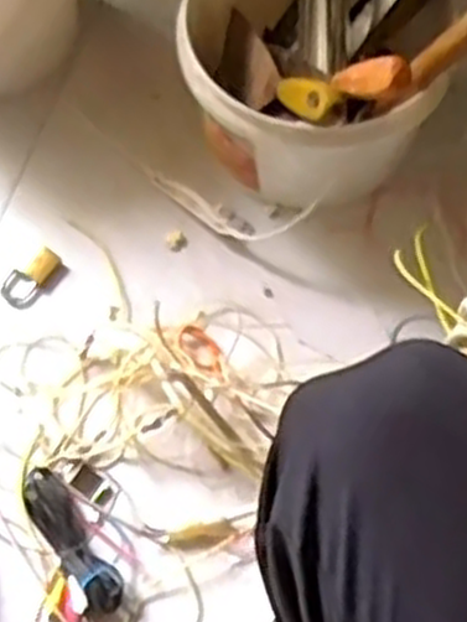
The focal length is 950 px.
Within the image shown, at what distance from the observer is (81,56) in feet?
2.94

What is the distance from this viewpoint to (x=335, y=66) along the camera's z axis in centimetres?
75.7

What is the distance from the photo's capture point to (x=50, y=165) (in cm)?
88.4

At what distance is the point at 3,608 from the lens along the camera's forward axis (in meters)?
0.74

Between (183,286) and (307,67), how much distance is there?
21.9 cm

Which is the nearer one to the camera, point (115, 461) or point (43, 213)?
point (115, 461)

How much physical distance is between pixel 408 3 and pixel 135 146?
0.28 m

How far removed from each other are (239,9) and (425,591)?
0.65 metres

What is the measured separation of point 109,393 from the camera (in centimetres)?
78.6

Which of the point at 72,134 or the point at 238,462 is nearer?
the point at 238,462

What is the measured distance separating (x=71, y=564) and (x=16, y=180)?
35.5cm

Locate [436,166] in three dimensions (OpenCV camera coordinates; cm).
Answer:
(18.8, -13.4, 87.3)

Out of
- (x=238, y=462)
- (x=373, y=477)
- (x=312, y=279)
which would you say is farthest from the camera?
(x=312, y=279)

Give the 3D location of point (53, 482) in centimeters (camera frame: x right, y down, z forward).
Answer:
(-14.3, 13.6, 76.3)

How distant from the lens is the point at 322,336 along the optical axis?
32.43 inches

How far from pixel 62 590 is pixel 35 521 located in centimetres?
5.8

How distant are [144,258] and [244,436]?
0.19 metres

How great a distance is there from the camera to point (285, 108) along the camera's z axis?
0.75 meters

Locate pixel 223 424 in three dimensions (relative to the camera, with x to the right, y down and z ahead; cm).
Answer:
(-0.8, 8.6, 73.1)

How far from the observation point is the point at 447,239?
867 mm

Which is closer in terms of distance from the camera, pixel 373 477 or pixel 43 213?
pixel 373 477

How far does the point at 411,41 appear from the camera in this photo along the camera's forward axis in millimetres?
822

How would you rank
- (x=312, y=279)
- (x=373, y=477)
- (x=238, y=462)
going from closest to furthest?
(x=373, y=477)
(x=238, y=462)
(x=312, y=279)
